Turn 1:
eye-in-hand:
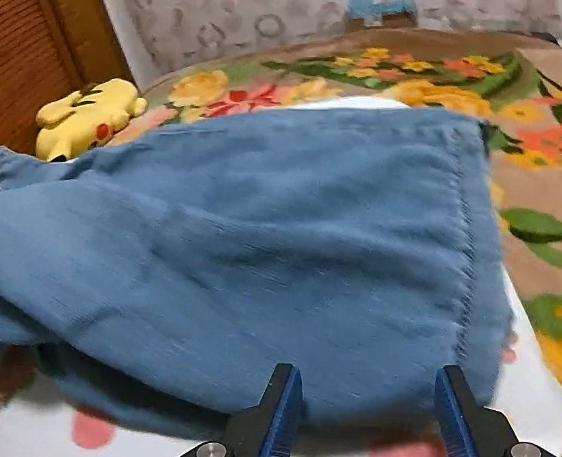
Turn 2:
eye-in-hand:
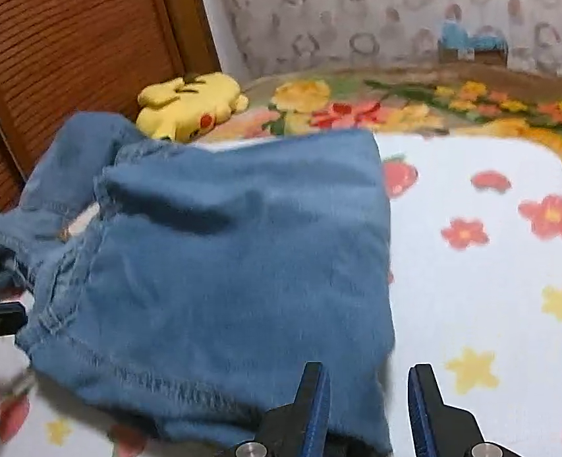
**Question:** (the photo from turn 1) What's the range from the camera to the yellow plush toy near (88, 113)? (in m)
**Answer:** about 1.093 m

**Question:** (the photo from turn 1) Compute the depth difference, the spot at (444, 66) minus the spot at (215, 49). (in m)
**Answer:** about -1.082 m

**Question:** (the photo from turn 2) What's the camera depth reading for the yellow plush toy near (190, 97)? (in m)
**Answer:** about 1.221 m

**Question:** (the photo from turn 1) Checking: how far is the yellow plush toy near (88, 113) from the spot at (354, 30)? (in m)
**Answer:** about 1.139 m

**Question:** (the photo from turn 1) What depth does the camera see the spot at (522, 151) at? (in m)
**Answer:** about 0.662 m

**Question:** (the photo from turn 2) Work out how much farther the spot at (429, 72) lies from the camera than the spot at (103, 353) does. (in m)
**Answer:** about 1.010 m

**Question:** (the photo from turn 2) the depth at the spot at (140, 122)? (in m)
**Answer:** about 1.166 m

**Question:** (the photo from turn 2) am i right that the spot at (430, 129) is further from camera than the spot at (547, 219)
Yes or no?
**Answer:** yes

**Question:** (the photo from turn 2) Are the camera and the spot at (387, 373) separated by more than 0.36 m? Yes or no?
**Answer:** no

